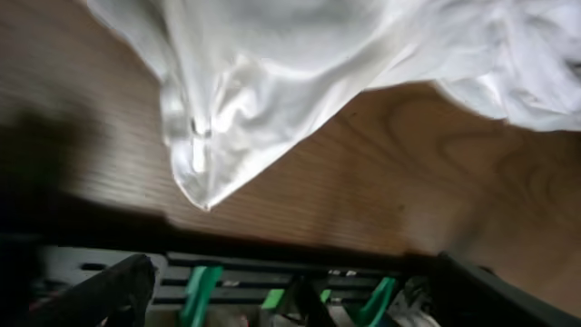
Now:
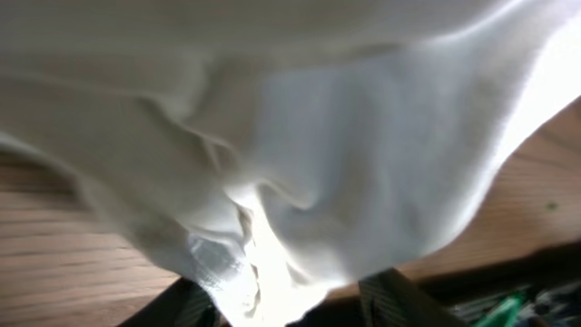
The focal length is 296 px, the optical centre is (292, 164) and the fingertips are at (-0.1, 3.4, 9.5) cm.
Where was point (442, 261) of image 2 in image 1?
[337, 231]
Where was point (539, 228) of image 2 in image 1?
[400, 226]
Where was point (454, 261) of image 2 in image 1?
[346, 236]
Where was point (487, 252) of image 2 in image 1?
[368, 238]
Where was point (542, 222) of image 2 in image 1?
[400, 221]
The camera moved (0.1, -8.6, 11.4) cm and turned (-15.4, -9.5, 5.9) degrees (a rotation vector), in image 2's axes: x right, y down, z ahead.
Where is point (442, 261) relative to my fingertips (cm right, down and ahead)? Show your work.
Match in image 1: (337, 231)
Lens distortion: small
With the camera's turn undone = (337, 231) rotated by (15.4, 9.5, -5.9) degrees = (390, 144)
Shift in y = 144 - 261 = -117 px
Pixels from centre = 144 - 164 = -20 px
Depth = (focal length · move down - pixels from centre · move ahead) / shift = (296 · (-8.6) - (-20) · 11.4) / (-117) = (-2545.6 - (-228)) / (-117) = -2317.6 / (-117) = 19.8 cm
Right of the camera = (x - centre x) · depth / focal length = (442 - 292) · 19.8 / 296 = 10.0 cm
Down from the camera = (y - centre y) · depth / focal length = (261 - 164) · 19.8 / 296 = 6.5 cm
Offset = (right, down, depth) - fingertips = (10.0, 6.5, 19.8) - (-0.1, 3.4, 9.5) = (10.1, 3.1, 10.3) cm
Is that point where the fingertips would close? no
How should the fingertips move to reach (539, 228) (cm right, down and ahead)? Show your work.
Match in image 1: (400, 226)
Lens distortion: small
With the camera's turn undone = (400, 226) rotated by (15.4, 9.5, -5.9) degrees = (460, 132)
Shift in y = 132 - 228 = -96 px
Pixels from centre = 132 - 164 = -32 px
Depth = (focal length · move down - pixels from centre · move ahead) / shift = (296 · (-8.6) - (-32) · 11.4) / (-96) = (-2545.6 - (-364.8)) / (-96) = -2180.8 / (-96) = 22.7 cm
Right of the camera ≈ 19.2 cm
Down from the camera ≈ 5.0 cm
Offset = (right, down, depth) - fingertips = (19.2, 5.0, 22.7) - (-0.1, 3.4, 9.5) = (19.3, 1.6, 13.2) cm
Is that point where the fingertips would close? no
